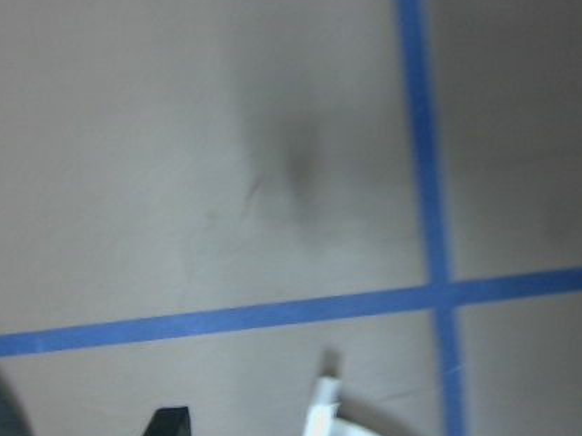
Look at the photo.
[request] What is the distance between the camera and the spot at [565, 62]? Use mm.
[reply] Its depth is about 229 mm.
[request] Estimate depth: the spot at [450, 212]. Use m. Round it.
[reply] 0.25 m.
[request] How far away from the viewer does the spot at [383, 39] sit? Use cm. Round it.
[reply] About 24 cm from the camera.
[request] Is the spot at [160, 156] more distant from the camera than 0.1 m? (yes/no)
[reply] Yes.
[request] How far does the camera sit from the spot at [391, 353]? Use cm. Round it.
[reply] Its depth is about 27 cm.
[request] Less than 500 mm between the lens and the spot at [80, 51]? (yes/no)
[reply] Yes.
